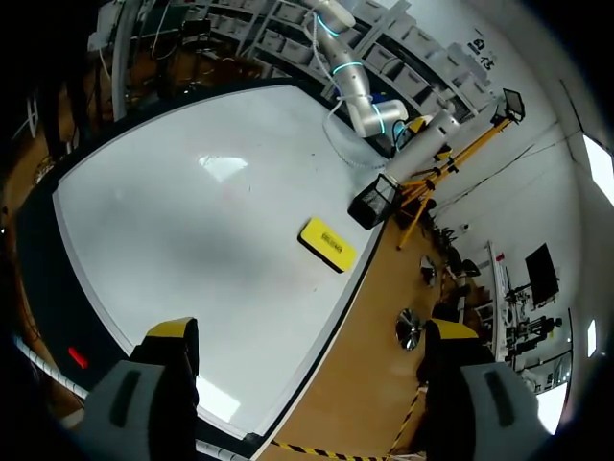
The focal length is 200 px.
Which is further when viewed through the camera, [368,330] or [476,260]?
[476,260]

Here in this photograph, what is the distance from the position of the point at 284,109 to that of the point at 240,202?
39.2 cm

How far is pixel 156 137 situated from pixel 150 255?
26.1cm

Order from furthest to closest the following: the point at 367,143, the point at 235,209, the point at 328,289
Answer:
1. the point at 367,143
2. the point at 328,289
3. the point at 235,209

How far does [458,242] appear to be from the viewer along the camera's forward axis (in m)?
2.491

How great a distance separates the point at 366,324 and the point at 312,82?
2.296m

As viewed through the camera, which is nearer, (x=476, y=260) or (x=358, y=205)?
(x=358, y=205)

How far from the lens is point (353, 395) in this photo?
3.289 ft

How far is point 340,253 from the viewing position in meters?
0.364

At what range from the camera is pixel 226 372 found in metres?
0.210

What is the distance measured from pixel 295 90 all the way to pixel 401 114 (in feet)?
1.411

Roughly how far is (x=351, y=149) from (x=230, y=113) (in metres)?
0.390

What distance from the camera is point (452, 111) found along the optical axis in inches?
46.41

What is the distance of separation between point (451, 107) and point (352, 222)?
5.450ft

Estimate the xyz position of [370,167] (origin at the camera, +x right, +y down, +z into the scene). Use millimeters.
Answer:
(194, -223, 623)

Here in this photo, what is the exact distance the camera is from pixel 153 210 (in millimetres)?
248

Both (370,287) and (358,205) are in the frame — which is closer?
(358,205)

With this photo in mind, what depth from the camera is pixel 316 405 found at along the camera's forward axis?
34.67 inches

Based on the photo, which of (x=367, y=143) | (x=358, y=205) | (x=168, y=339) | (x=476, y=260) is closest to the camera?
(x=168, y=339)

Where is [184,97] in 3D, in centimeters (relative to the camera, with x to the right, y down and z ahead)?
(-34.7, -37.5, 37.2)

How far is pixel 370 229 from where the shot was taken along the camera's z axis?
18.33 inches

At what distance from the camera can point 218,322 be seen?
238 mm

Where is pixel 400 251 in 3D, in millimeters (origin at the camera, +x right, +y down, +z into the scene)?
(867, 156, 1851)
